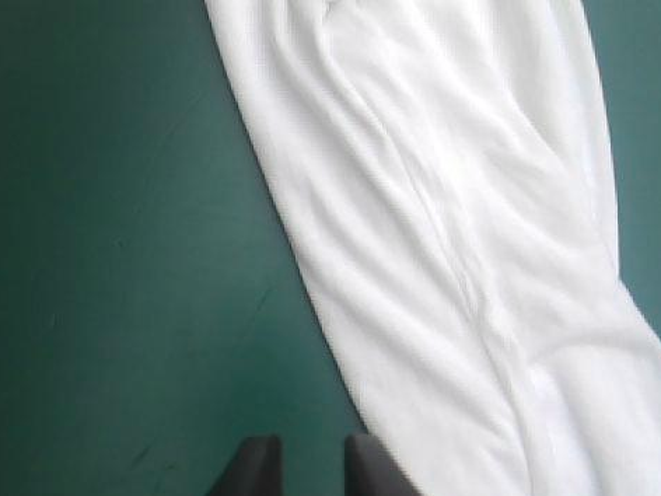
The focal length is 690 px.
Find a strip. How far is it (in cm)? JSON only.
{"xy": [468, 279], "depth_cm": 30.4}
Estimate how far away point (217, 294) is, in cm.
29.8
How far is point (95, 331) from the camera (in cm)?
29.4
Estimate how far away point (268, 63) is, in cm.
30.4
